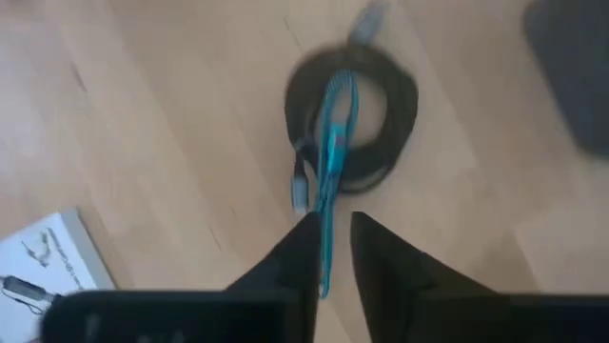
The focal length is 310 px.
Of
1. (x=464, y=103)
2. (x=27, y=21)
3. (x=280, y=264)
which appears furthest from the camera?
(x=27, y=21)

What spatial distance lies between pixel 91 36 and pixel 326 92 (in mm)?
181

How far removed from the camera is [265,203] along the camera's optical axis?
0.754 feet

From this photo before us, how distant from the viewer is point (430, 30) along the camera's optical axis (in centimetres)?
20.0

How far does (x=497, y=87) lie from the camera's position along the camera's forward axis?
20.1 cm

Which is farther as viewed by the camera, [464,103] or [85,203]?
[85,203]

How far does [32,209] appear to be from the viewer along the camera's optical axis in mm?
253

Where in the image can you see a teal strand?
(351, 121)

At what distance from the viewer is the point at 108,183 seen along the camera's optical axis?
0.795ft

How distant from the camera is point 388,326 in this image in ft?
0.225

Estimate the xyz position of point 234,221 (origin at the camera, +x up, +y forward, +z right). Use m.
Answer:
(-0.039, 0.235, -0.051)

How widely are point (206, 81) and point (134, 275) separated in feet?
0.550

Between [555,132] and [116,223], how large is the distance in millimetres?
326

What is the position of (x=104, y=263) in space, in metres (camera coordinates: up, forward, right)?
(-0.077, 0.253, -0.163)

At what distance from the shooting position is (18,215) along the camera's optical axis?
256 millimetres

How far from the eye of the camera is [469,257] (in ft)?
0.716

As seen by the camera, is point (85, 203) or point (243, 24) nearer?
point (243, 24)

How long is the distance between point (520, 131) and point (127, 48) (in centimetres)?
28.3
